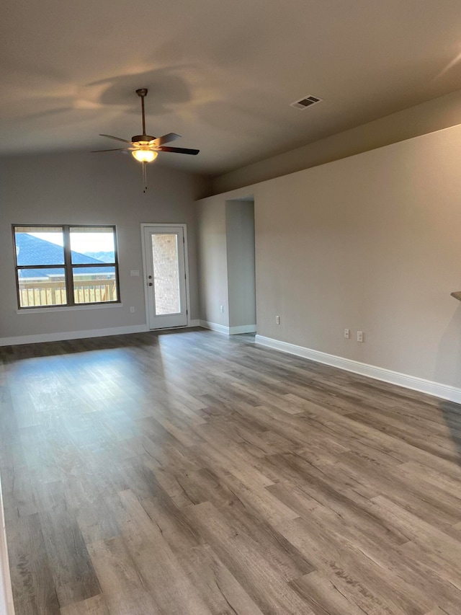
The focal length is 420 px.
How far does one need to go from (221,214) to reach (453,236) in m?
4.44

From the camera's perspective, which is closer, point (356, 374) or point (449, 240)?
point (449, 240)

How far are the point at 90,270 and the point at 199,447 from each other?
5.44 m

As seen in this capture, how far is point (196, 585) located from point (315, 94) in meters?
4.38

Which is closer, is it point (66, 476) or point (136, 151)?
point (66, 476)

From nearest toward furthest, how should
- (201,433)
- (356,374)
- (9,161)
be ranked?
1. (201,433)
2. (356,374)
3. (9,161)

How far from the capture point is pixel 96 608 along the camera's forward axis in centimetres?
170

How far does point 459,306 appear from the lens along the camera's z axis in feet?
12.5

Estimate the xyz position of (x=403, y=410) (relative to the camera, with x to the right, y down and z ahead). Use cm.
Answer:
(153, 91, 375)

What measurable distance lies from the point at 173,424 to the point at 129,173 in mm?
5711

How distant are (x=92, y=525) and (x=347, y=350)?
3.62m

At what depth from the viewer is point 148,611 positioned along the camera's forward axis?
1.67 meters

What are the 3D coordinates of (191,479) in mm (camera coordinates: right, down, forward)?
(-251, 1095, 2699)

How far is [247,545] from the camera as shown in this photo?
6.73 ft

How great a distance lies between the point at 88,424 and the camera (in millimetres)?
3689

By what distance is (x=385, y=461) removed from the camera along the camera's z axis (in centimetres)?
284

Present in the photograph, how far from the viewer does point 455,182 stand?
3771 mm

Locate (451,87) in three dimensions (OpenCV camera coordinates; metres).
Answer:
(2.09, -2.08, 4.00)

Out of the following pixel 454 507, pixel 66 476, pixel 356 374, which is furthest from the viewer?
pixel 356 374

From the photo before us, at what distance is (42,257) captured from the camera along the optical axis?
7344 mm

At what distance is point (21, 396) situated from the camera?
4480mm

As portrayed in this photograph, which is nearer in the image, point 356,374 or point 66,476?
point 66,476

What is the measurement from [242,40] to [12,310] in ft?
18.8
